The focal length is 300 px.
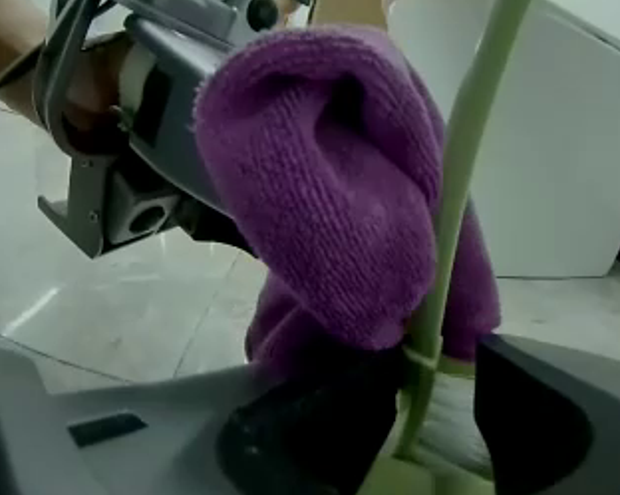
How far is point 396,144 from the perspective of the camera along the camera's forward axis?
5.9cm

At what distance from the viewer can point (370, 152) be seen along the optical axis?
60 millimetres

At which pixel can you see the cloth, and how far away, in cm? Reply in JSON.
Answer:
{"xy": [326, 187], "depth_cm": 5.5}

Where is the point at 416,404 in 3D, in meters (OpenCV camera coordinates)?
(0.034, 0.059, 0.102)

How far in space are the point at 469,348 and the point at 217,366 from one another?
20.7cm

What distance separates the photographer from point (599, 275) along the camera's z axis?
1.320 ft

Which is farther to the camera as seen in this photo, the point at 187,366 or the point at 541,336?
the point at 541,336

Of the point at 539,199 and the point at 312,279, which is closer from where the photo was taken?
the point at 312,279

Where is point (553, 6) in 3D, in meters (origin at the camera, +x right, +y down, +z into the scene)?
(0.273, -0.297, 0.208)

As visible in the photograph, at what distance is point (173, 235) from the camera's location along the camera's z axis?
45.2 cm

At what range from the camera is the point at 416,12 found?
0.316 m

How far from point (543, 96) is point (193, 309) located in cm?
47.7

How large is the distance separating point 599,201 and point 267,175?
0.542 m

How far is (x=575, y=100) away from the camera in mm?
260

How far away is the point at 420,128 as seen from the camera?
0.185 ft

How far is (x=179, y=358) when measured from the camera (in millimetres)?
254

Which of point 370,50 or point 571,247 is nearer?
point 370,50

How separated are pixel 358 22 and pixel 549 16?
515mm
